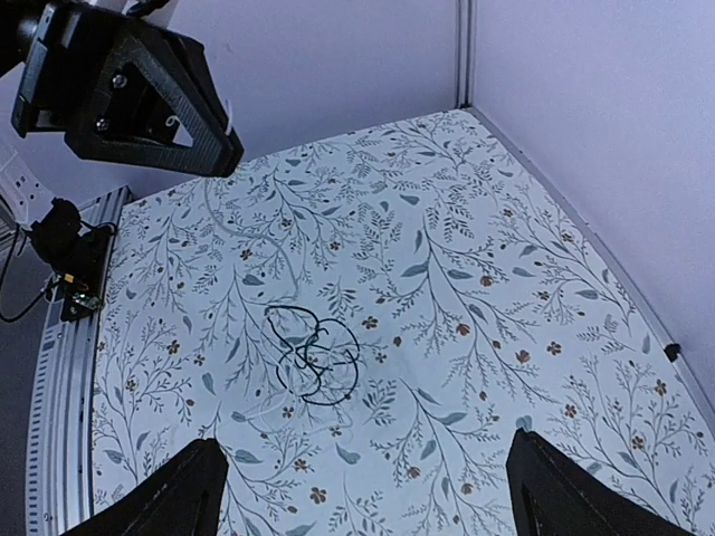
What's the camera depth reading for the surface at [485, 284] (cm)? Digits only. 44.4
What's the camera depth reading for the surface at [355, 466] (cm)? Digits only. 33.3
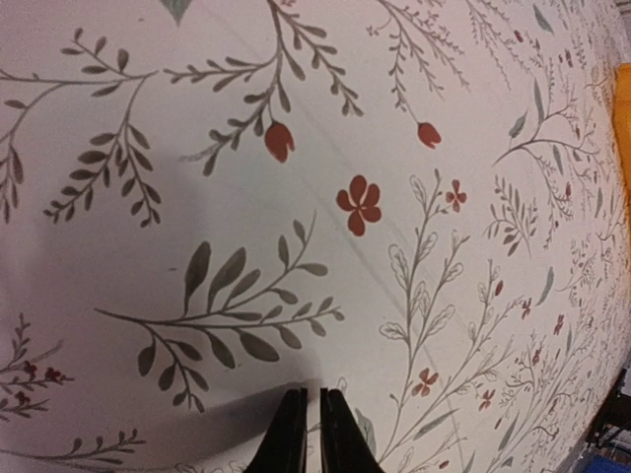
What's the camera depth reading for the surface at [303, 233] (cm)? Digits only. 9.2
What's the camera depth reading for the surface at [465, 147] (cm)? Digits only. 12.1
